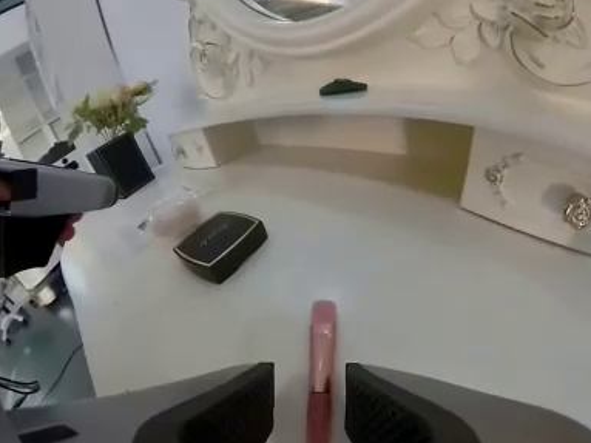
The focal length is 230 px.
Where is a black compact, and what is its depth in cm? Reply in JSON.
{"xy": [215, 250], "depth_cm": 17.5}
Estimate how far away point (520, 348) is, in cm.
9.5
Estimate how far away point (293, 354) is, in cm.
12.2
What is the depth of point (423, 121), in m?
0.25
